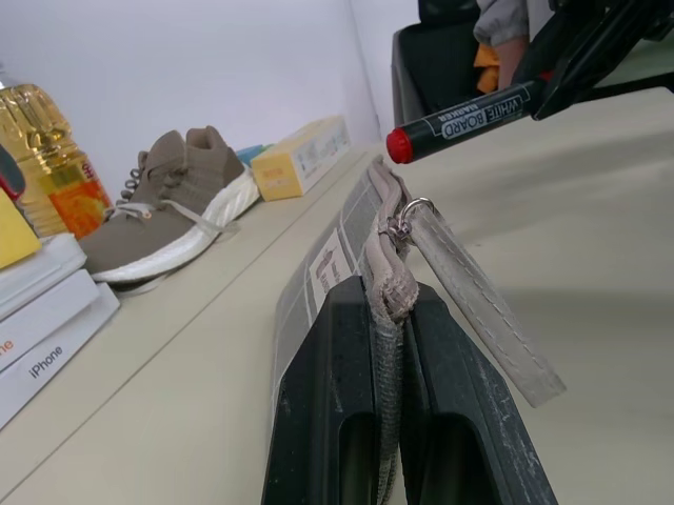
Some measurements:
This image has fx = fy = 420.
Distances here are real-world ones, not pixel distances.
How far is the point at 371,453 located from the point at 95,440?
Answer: 22.5 centimetres
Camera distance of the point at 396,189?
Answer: 12.6 centimetres
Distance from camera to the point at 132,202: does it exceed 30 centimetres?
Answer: yes
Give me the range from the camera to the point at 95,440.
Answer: 22.4 centimetres
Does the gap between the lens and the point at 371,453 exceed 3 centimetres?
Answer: yes
